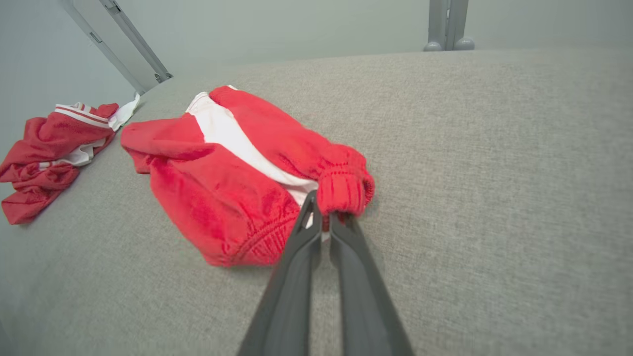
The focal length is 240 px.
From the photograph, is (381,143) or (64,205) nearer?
(381,143)

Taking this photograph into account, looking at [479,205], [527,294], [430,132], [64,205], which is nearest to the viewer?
[527,294]

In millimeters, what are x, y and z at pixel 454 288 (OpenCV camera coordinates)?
(74, 60, 131)

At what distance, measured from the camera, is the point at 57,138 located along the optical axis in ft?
1.053

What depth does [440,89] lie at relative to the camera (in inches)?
9.18

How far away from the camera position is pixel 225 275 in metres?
0.176

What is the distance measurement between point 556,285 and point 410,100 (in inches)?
6.94

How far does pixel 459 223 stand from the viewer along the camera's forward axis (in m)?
0.149

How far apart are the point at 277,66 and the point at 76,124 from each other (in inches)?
11.96

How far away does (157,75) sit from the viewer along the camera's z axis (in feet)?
3.146

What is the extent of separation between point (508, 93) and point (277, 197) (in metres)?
0.216

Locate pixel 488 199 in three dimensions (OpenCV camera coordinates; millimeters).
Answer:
(109, 14, 153)

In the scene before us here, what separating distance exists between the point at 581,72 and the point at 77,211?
55.5 centimetres

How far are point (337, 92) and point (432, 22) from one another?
406mm

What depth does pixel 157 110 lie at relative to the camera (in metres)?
0.406

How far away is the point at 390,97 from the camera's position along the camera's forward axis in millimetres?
245

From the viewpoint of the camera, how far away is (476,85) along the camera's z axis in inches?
8.84

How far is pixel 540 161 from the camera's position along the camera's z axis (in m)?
0.159

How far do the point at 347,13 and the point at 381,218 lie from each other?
22.61 inches

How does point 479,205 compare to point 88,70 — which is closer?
point 479,205

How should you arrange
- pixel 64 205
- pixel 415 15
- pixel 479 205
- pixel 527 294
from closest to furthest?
1. pixel 527 294
2. pixel 479 205
3. pixel 64 205
4. pixel 415 15

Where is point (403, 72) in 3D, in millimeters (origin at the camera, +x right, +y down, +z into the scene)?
(99, -118, 274)
